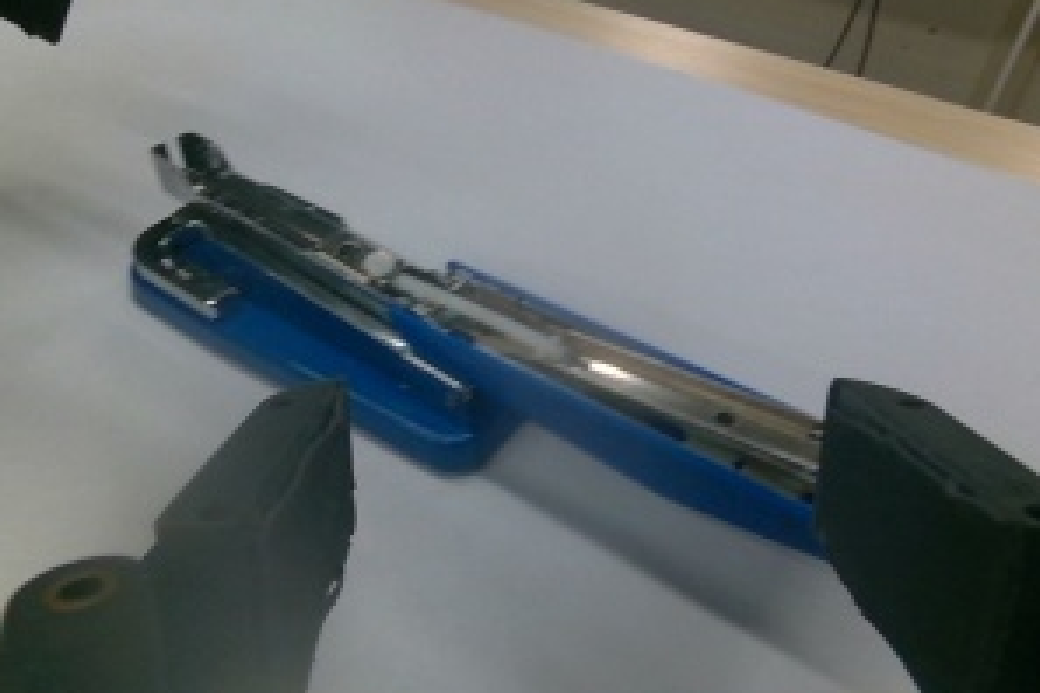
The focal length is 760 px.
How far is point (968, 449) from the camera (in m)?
0.08
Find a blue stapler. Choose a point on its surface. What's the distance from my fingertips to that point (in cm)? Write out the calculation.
Where the fingertips would meet: at (577, 425), depth ≈ 11.2 cm
Blue stapler: at (463, 358), depth ≈ 17.7 cm
Ahead = object depth − fingertip depth = 17.7 − 11.2 = 6.5 cm
Right of the fingertips ≈ -2.1 cm
Down from the fingertips ≈ -1.2 cm
Total distance = √(ahead² + right² + down²) = √(6.5² + (-2.1)² + (-1.2)²) = 6.9 cm
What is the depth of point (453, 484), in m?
0.18
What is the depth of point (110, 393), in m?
0.20
